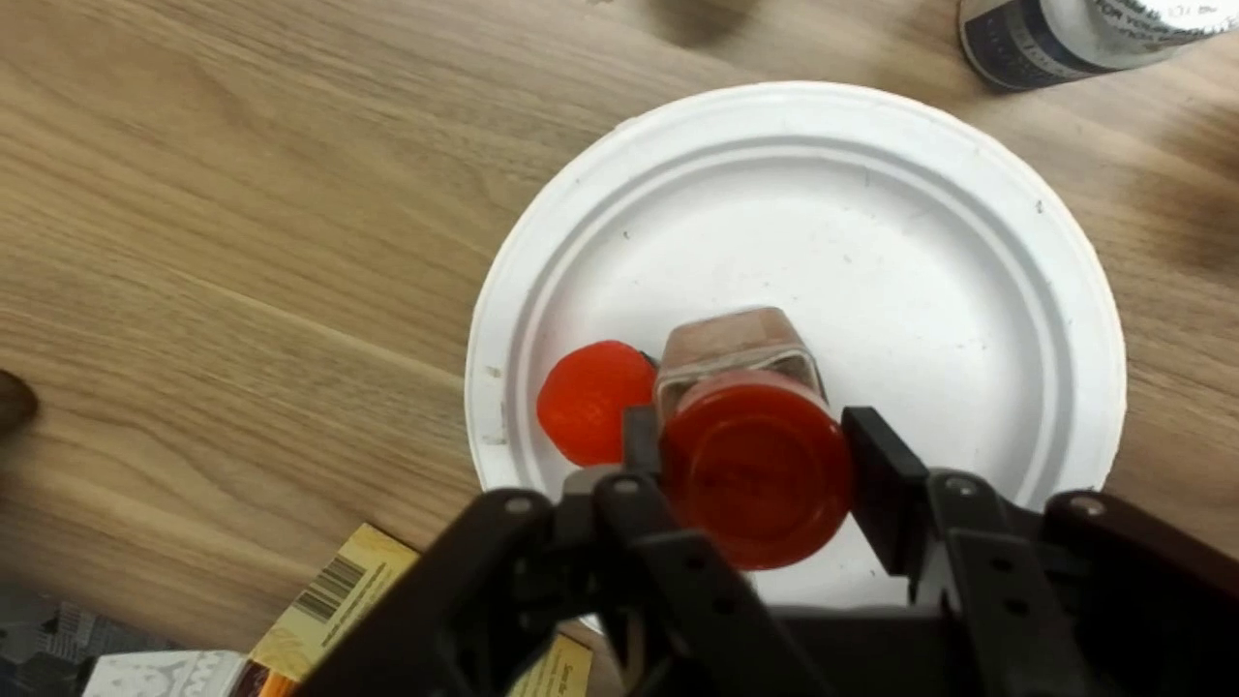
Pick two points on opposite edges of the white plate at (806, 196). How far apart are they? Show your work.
Physical span ≈ 20.0 cm
Opposite edges: (483, 286), (1111, 298)
Apparent span = √((1111 - 483)² + (298 - 286)²) = 628 px
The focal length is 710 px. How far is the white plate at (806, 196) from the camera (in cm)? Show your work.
Depth = focal length · physical span / apparent span = 710 · 20.0 / 628 = 22.6 cm
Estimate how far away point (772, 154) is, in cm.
22.4
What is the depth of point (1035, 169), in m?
0.233
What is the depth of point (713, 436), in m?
0.153
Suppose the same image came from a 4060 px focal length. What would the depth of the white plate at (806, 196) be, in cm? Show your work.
Depth = focal length · physical span / apparent span = 4060 · 20.0 / 628 = 129.3 cm
